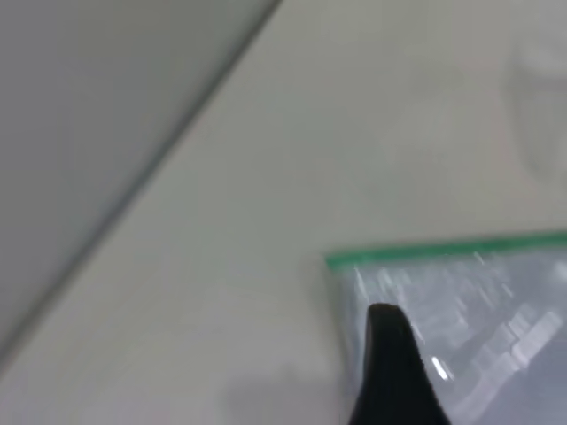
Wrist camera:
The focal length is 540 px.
What's the depth of the point at (263, 207) in this frame? Use centimetres. Round it. -> 39 cm.
I want to know how far the point at (129, 87) is from the camera. Use centimetres. Round it. -> 36 cm.
Give me the depth of the point at (267, 173). Use centimetres. Round it. -> 39 cm.
What distance is the point at (347, 88) from the camera at? Use centimetres. Round it. -> 42 cm.
